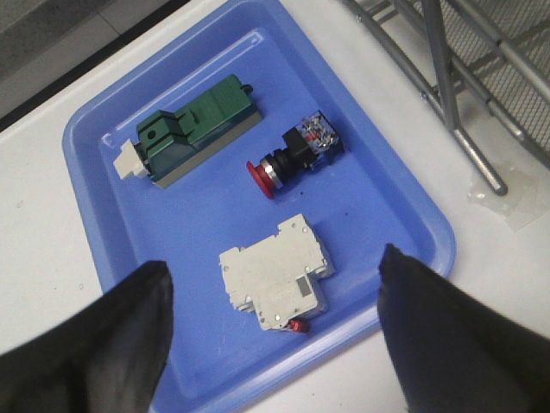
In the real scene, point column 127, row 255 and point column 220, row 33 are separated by 237 millimetres, point to point.
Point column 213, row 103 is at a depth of 382 millimetres.
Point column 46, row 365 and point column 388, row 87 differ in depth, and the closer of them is point column 46, row 365.
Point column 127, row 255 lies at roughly 390 millimetres from the camera.
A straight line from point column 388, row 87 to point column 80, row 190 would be 302 millimetres long.
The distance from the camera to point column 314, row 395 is 311 millimetres.
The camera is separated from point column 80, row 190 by 409 millimetres.
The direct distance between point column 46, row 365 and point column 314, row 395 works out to 276 millimetres.
